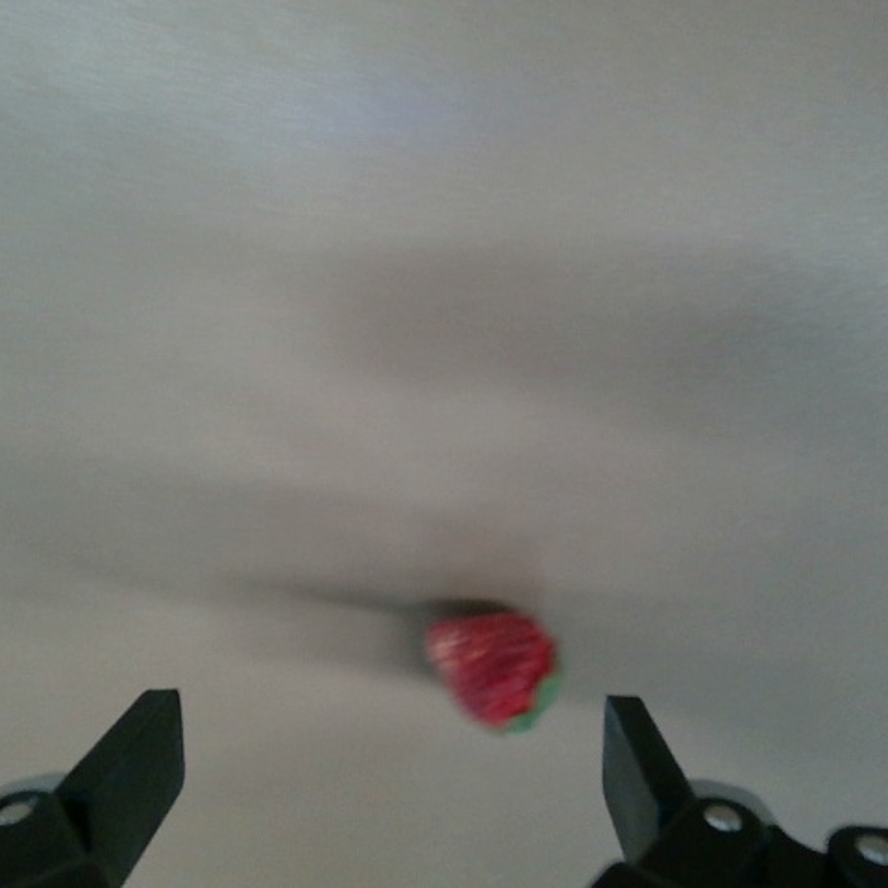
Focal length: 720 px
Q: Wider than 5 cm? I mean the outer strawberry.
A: nope
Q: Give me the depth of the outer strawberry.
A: 18.8 cm
